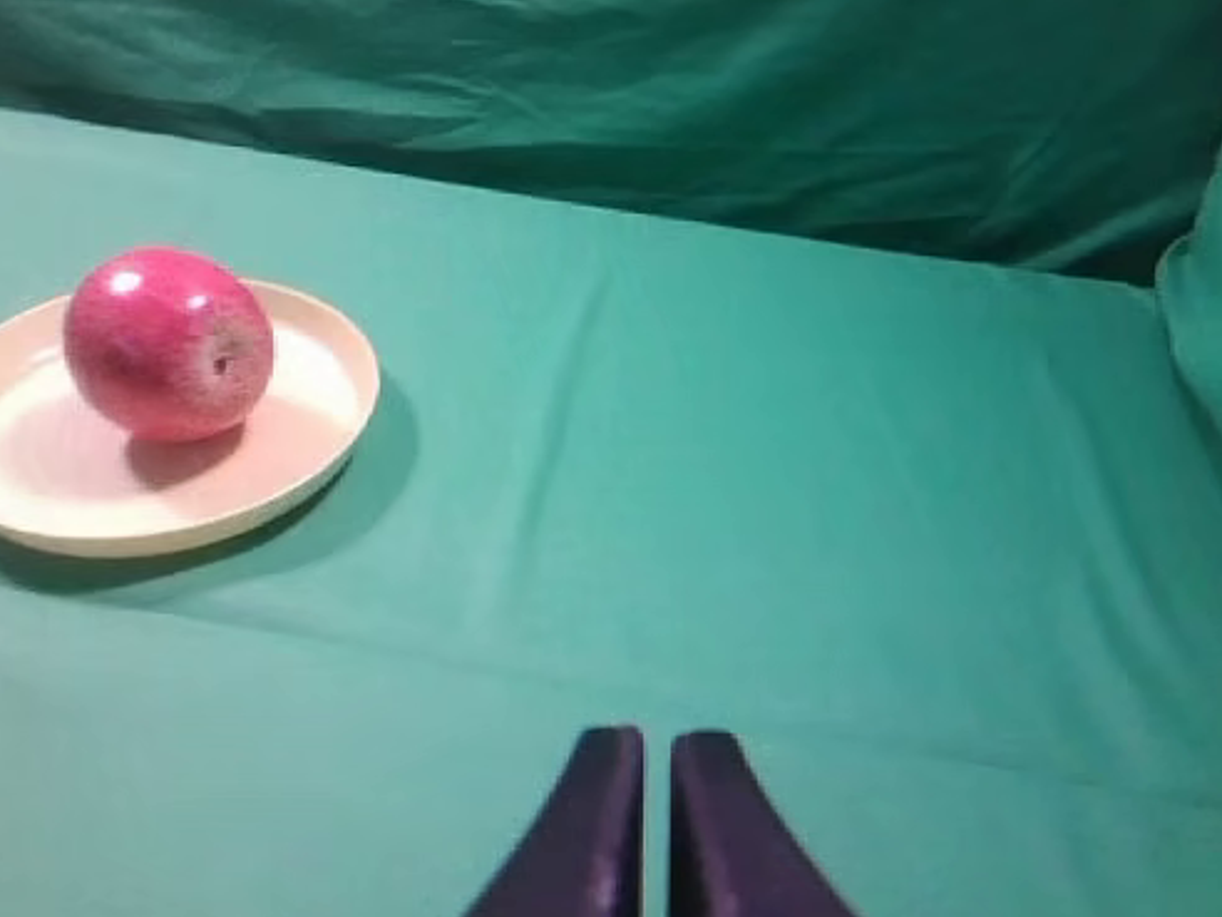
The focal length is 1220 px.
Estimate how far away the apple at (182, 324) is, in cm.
49.8
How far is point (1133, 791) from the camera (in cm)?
43.7
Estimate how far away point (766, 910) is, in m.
0.08
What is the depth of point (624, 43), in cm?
71.0
